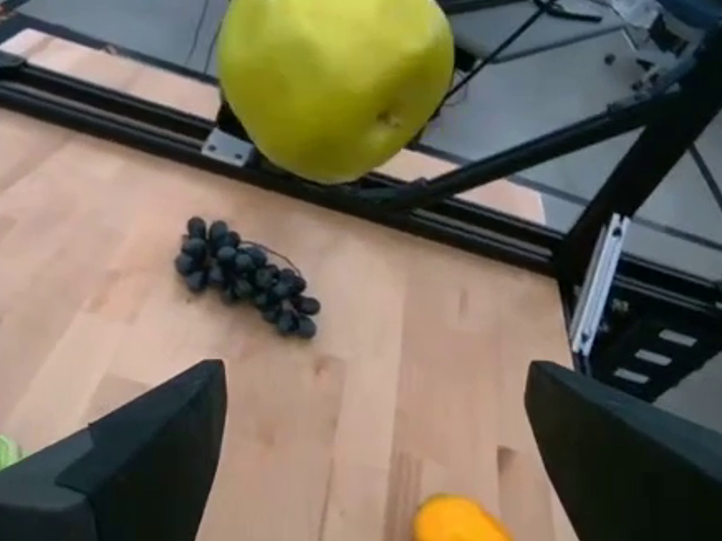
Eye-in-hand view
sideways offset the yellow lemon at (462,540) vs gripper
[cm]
7.9 cm right.
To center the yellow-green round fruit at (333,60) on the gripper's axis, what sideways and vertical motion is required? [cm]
0.8 cm left / 6.7 cm up.
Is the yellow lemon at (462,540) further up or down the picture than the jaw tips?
Down.
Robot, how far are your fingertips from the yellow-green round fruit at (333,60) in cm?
Roughly 9.5 cm.
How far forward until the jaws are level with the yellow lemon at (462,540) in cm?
Roughly 17.9 cm.
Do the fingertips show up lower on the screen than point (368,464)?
No.
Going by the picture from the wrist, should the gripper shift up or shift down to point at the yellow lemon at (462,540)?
Down.
